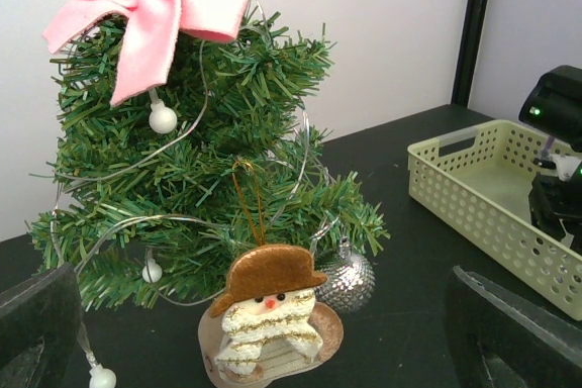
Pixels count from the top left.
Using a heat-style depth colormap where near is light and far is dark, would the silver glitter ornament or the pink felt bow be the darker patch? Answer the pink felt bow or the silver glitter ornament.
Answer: The silver glitter ornament.
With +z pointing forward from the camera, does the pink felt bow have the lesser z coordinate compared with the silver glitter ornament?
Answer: Yes.
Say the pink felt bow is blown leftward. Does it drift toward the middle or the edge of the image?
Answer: The edge.
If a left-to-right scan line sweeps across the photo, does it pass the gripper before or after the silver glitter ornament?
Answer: Before.
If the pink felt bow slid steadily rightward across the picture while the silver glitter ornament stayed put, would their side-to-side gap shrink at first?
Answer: Yes.
